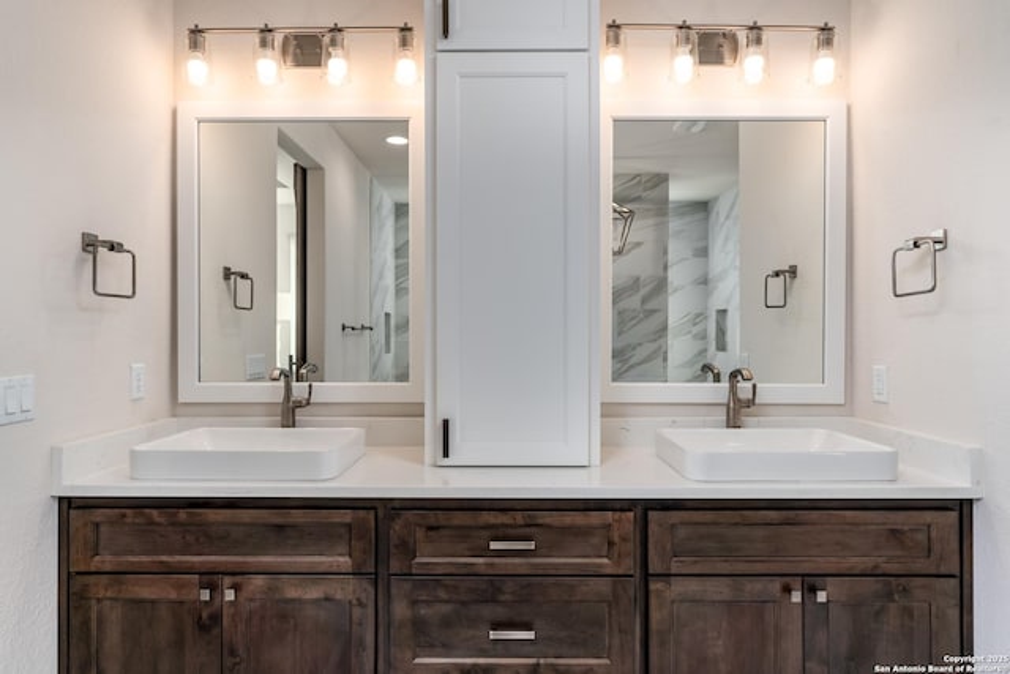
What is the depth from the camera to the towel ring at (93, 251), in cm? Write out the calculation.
Opposite edges: (109, 239), (109, 298)
Actual size across the view ≈ 16.2 cm
Size in the image = 298 - 239 = 59 px
Focal length ≈ 600 px
Distance = focal length · actual size / size in the image = 600 · 16.2 / 59 = 164.7 cm
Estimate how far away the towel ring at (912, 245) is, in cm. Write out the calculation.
Opposite edges: (919, 235), (919, 296)
Actual size across the view ≈ 16.6 cm
Size in the image = 296 - 235 = 61 px
Distance = focal length · actual size / size in the image = 600 · 16.6 / 61 = 163.3 cm
